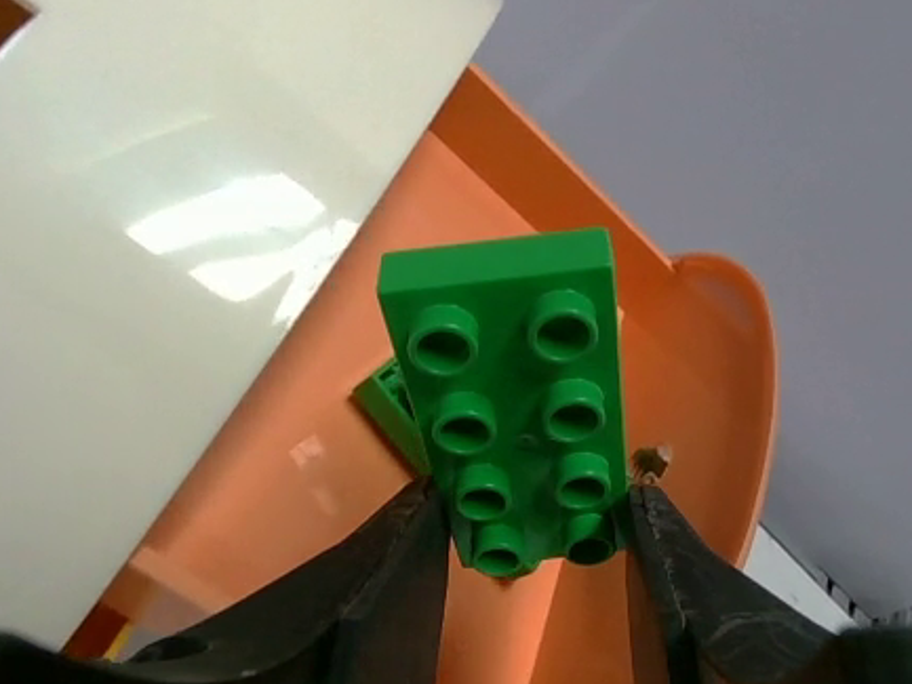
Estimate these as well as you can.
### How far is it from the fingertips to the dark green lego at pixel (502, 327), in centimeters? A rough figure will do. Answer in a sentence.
The gap from the gripper tips to the dark green lego at pixel (502, 327) is around 5 cm.

